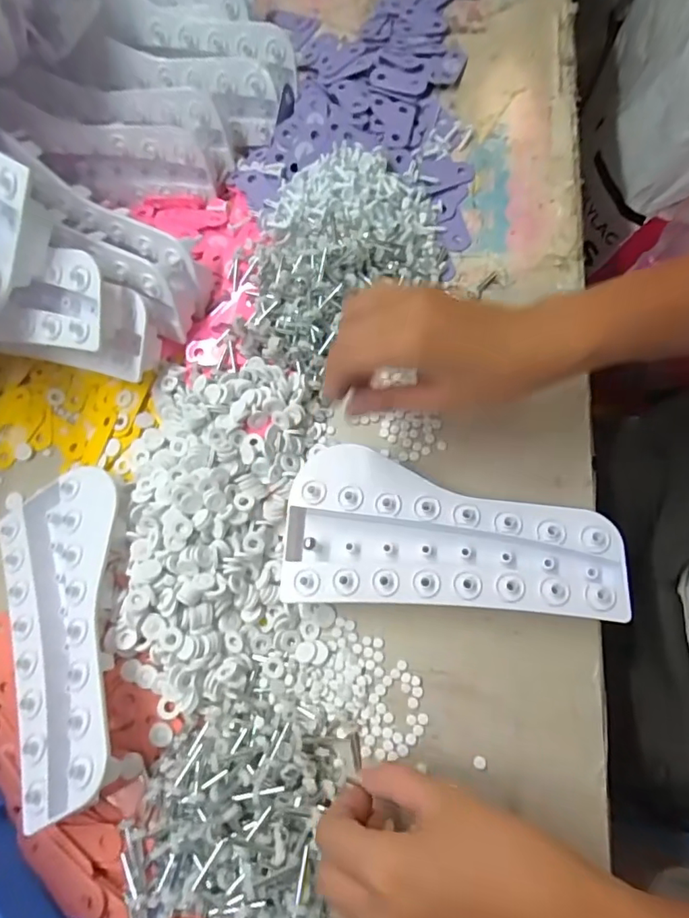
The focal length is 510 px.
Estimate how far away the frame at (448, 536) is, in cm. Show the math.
Opposite edges: (286, 521), (623, 541)
True span ≈ 24.1 cm
Span in pixels = √((623 - 286)² + (541 - 521)²) = 338 px
Depth = focal length × true span / span in pixels = 510 × 24.1 / 338 = 36.4 cm
